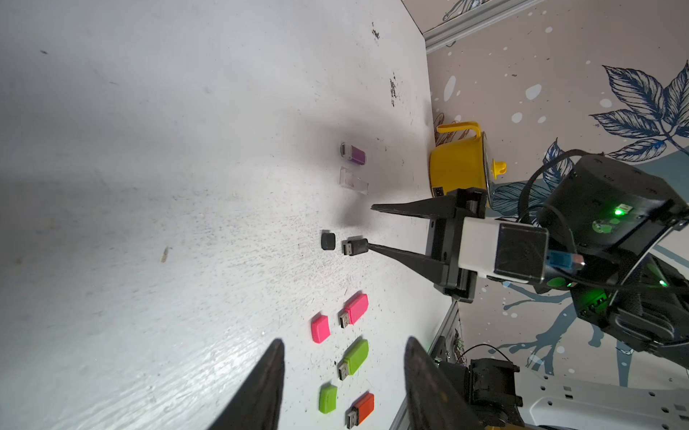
1. I'd like the distance from the camera to the black cap near (328, 240). Round it.
Approximately 25 cm
2. What's the camera depth reading for the black USB drive near (356, 247)? Round it.
Approximately 30 cm
3. What's the distance to pixel (540, 278) from the camera position? Round it.
Approximately 14 cm
4. Find the real distance, not the image one, between the black cap near (328, 240) and the black USB drive near (356, 247). Round it.
Approximately 5 cm
5. Estimate the distance from the camera to pixel (232, 388). Round it.
Approximately 17 cm
6. So is pixel (529, 305) further from the camera than 40 cm, would you say?
Yes
7. How far does the camera sit from pixel (509, 366)? Round it.
Approximately 42 cm
